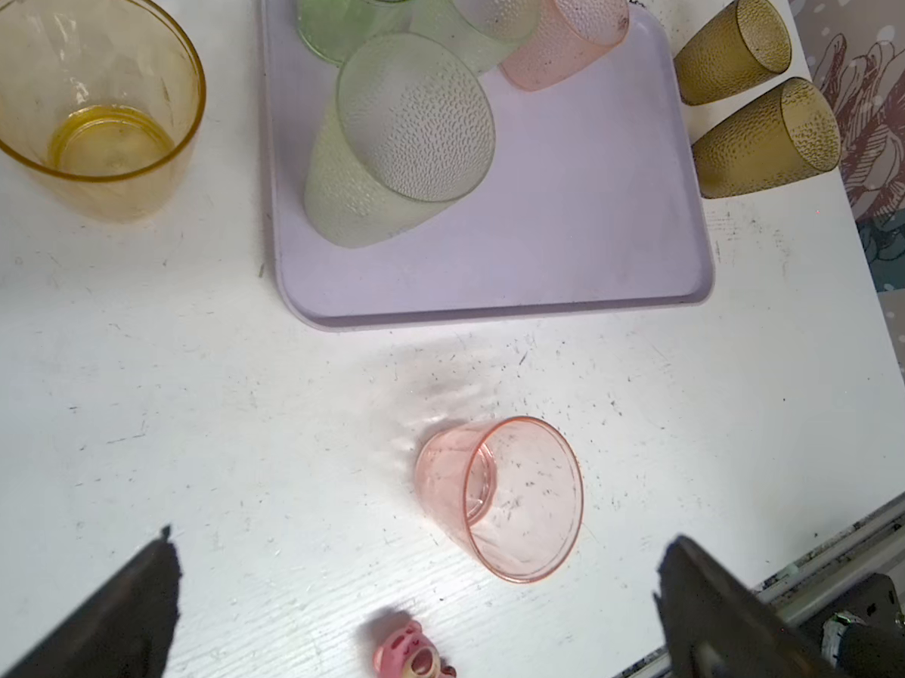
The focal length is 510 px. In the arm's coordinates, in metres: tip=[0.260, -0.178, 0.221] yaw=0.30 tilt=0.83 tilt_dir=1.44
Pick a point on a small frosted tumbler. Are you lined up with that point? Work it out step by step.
Small frosted tumbler: at (498, 476)
Going straight down, the gripper lands at: (250, 471)
Error right in the picture ~ 0.152 m
Error up in the picture ~ -0.008 m
Picture right, in the arm's axes = (cos(yaw), sin(yaw)) = (cos(0.30), sin(0.30)) = (0.955, 0.296)
Picture up, in the arm's axes = (-sin(yaw), cos(yaw)) = (-0.296, 0.955)
Move = error right * picture right + error up * picture up = 0.152 * (0.955, 0.296) + (-0.008) * (-0.296, 0.955) = (0.148, 0.037) m
Goal = tip + move = (0.260, -0.178) + (0.148, 0.037) = (0.408, -0.141) m
Length of the move = sqrt(0.148**2 + 0.037**2) = 0.153 m
Lined up (within 0.02 m)? 0.153 >= 0.02, so no
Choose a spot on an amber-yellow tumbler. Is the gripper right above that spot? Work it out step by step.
Amber-yellow tumbler: at (776, 142)
Going straight down, the gripper lands at: (250, 471)
Error right in the picture ~ 0.365 m
Error up in the picture ~ 0.218 m
Picture right, in the arm's axes = (cos(yaw), sin(yaw)) = (cos(0.30), sin(0.30)) = (0.955, 0.296)
Picture up, in the arm's axes = (-sin(yaw), cos(yaw)) = (-0.296, 0.955)
Move = error right * picture right + error up * picture up = 0.365 * (0.955, 0.296) + 0.218 * (-0.296, 0.955) = (0.284, 0.316) m
Goal = tip + move = (0.260, -0.178) + (0.284, 0.316) = (0.544, 0.138) m
Length of the move = sqrt(0.284**2 + 0.316**2) = 0.425 m
Lined up (within 0.02 m)? 0.425 >= 0.02, so no
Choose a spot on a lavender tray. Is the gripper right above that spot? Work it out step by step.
Lavender tray: at (579, 230)
Going straight down, the gripper lands at: (250, 471)
Error right in the picture ~ 0.240 m
Error up in the picture ~ 0.160 m
Picture right, in the arm's axes = (cos(yaw), sin(yaw)) = (cos(0.30), sin(0.30)) = (0.955, 0.296)
Picture up, in the arm's axes = (-sin(yaw), cos(yaw)) = (-0.296, 0.955)
Move = error right * picture right + error up * picture up = 0.240 * (0.955, 0.296) + 0.160 * (-0.296, 0.955) = (0.182, 0.224) m
Goal = tip + move = (0.260, -0.178) + (0.182, 0.224) = (0.442, 0.046) m
Length of the move = sqrt(0.182**2 + 0.224**2) = 0.289 m
Lined up (within 0.02 m)? 0.289 >= 0.02, so no
